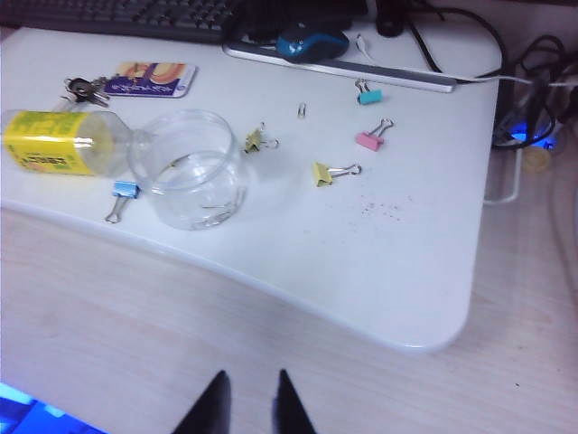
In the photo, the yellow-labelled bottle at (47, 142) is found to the left of the gripper.
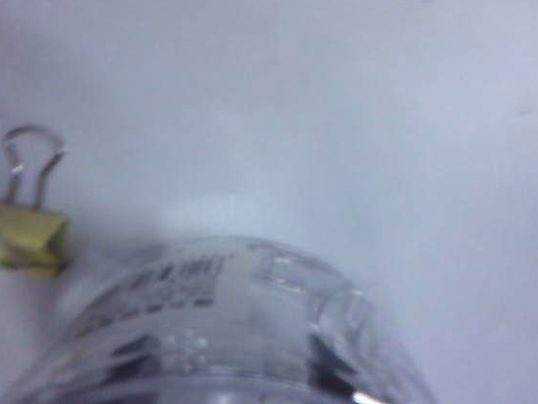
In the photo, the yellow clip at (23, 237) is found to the left of the gripper.
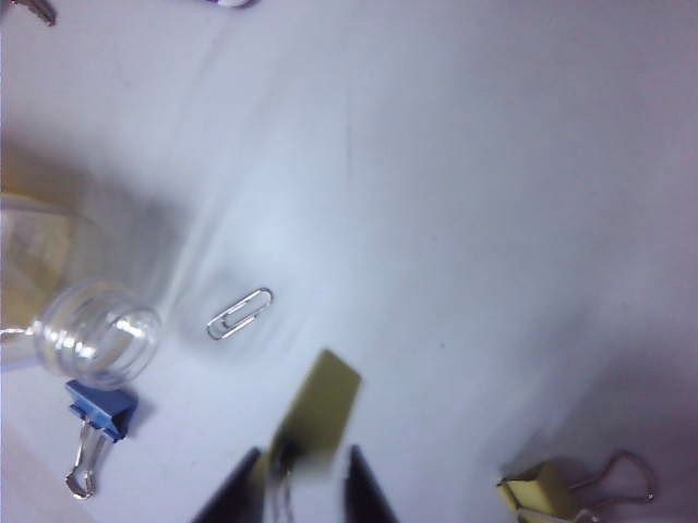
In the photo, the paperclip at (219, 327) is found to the left of the gripper.
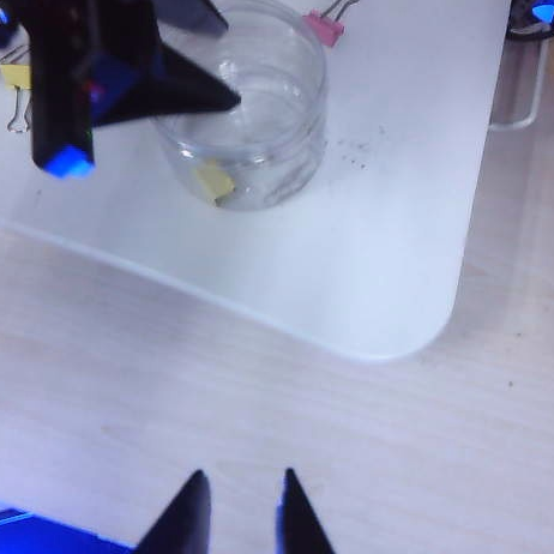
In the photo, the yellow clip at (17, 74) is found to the left of the gripper.
